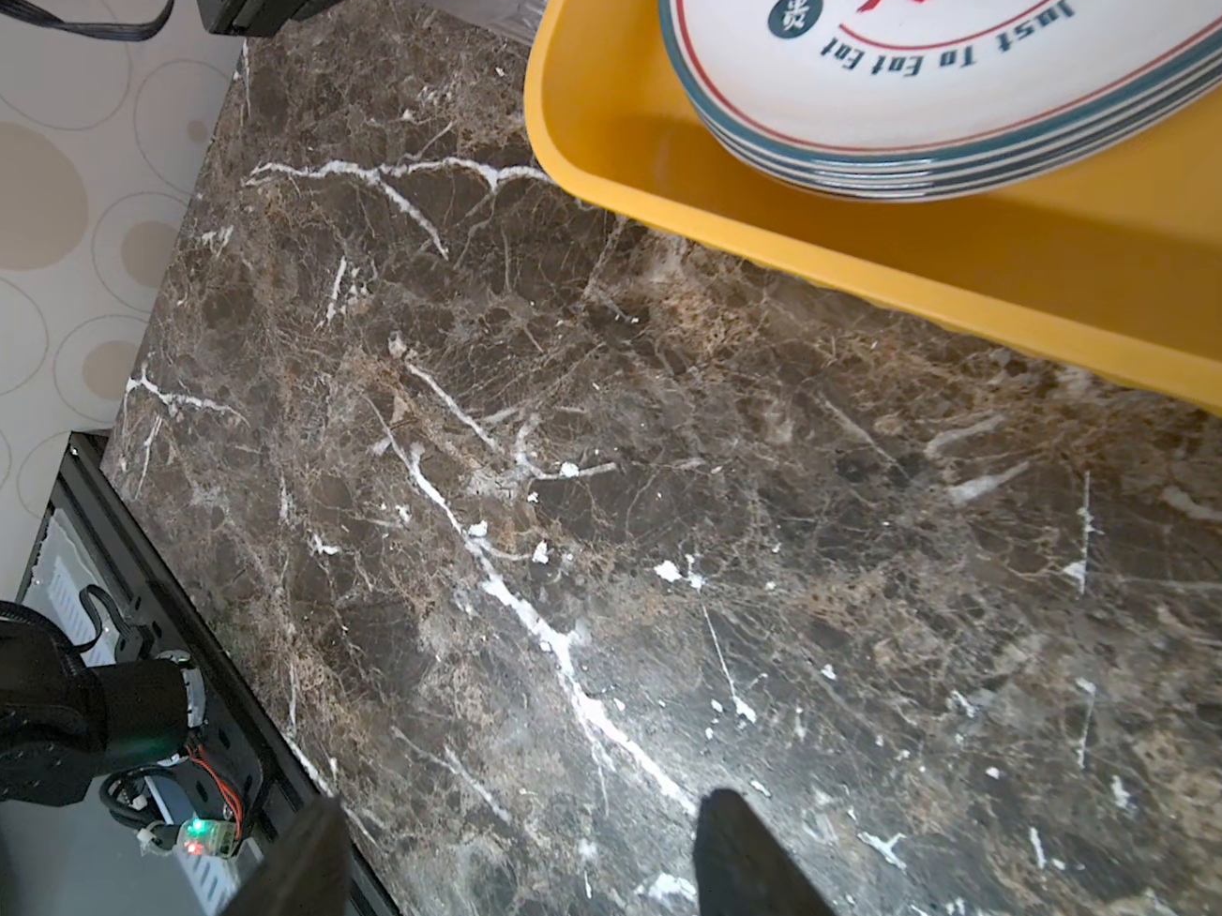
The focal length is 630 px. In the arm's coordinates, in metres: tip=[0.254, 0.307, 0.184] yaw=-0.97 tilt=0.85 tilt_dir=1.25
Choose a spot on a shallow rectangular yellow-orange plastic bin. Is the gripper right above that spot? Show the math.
Shallow rectangular yellow-orange plastic bin: at (1209, 263)
Spot straight below the gripper: (781, 681)
Offset right in the image: about 0.126 m
Offset up in the image: about 0.117 m
Image right, in the arm's axes = (cos(yaw), sin(yaw)) = (cos(-0.97), sin(-0.97)) = (0.565, -0.825)
Image up, in the arm's axes = (-sin(yaw), cos(yaw)) = (0.825, 0.565)
Move = offset right * image right + offset up * image up = 0.126 * (0.565, -0.825) + 0.117 * (0.825, 0.565) = (0.168, -0.038) m
New position = tip + move = (0.254, 0.307) + (0.168, -0.038) = (0.422, 0.269) m
Distance to move = sqrt(0.168^2 + (-0.038)^2) = 0.172 m
Lined up (within 0.02 m)? 0.172 >= 0.02, so no
